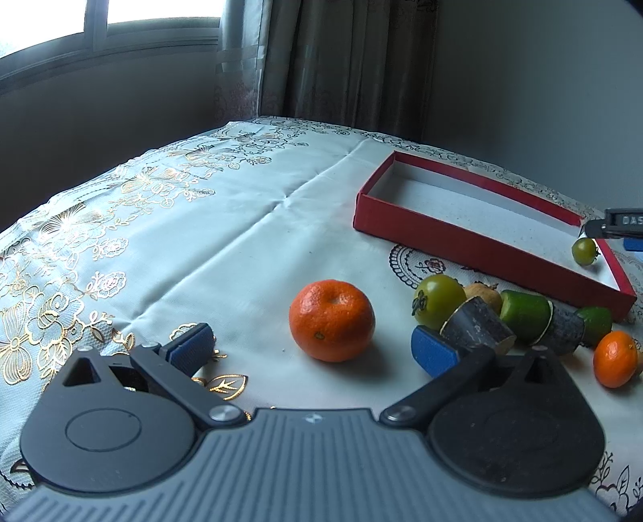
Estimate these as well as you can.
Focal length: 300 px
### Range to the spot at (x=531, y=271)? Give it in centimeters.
Roughly 20.4 cm from the viewpoint.

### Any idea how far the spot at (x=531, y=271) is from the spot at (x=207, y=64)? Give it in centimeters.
Just about 89.0 cm.

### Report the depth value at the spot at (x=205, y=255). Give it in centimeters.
It's roughly 21.5 cm from the lens.

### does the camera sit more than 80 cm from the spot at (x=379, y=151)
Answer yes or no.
no

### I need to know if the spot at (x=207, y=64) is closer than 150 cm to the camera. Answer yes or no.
yes

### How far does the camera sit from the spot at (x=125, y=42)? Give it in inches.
The camera is 20.2 in from the spot at (x=125, y=42).

